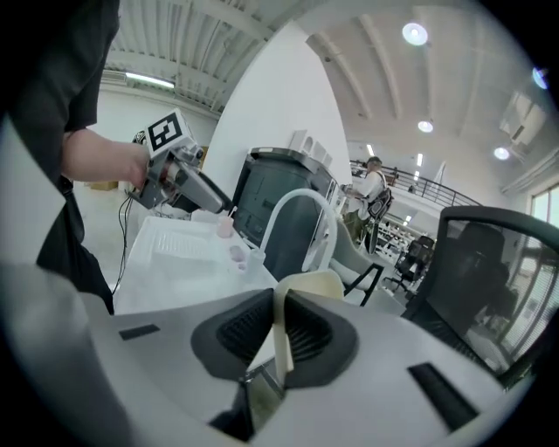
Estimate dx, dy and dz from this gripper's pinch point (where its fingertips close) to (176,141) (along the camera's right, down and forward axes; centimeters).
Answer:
(-14.7, -17.2, 3.8)

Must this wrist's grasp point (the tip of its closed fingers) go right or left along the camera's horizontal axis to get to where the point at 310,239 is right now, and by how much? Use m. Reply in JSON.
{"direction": "right", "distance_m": 0.218}

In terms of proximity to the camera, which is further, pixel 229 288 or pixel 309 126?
pixel 309 126

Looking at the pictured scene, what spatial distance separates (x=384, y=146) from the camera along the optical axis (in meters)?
4.635

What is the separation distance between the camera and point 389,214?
184.81 inches

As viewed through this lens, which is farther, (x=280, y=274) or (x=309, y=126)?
(x=309, y=126)

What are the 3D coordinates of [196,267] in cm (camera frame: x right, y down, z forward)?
(-30.2, 15.9, 40.4)

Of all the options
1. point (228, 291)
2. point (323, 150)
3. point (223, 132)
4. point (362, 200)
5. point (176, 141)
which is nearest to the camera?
point (176, 141)

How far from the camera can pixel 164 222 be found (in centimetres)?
53.1

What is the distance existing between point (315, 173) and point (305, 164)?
83 millimetres

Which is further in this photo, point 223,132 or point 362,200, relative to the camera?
point 362,200

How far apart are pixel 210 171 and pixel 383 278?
10.952 ft

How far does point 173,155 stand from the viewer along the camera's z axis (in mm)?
159

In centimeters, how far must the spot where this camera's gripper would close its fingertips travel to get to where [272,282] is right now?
39.0

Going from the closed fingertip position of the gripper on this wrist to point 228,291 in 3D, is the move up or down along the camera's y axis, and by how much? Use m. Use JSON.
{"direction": "down", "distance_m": 0.168}

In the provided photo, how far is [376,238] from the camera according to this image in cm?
148.3

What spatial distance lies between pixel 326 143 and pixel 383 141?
4.894 m

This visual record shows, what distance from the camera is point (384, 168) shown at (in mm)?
4925

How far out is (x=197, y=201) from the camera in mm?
184

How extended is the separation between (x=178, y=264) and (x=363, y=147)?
7.578 meters

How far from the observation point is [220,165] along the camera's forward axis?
793 millimetres

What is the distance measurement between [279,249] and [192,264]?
1.525ft

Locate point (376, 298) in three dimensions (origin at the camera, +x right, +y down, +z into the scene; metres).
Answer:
(1.394, 1.116, 1.533)

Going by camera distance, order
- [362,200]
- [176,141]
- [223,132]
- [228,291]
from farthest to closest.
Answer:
[362,200] > [223,132] > [228,291] > [176,141]

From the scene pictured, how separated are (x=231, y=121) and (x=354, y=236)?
5.767 ft

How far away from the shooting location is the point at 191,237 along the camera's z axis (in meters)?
0.542

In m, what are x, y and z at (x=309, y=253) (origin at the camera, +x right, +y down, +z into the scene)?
(0.225, 0.248, 1.020)
